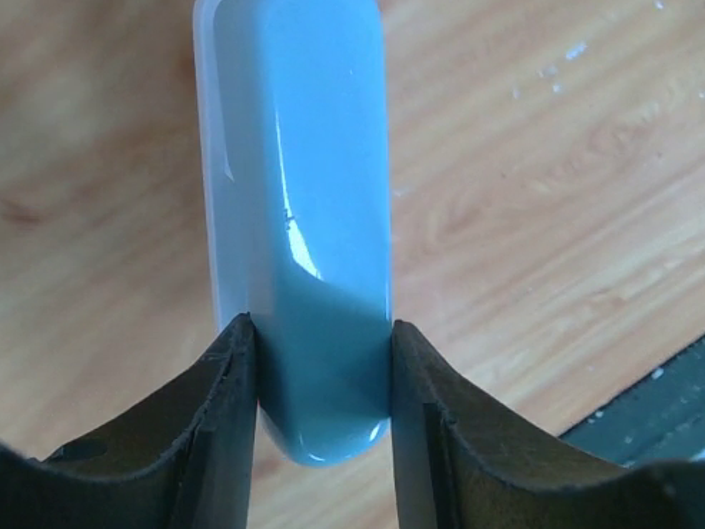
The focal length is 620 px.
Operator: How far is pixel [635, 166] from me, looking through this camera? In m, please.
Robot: 0.262 m
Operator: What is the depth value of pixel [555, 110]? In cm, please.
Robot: 22.7 cm
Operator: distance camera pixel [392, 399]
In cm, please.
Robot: 12.5 cm
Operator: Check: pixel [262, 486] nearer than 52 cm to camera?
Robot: yes
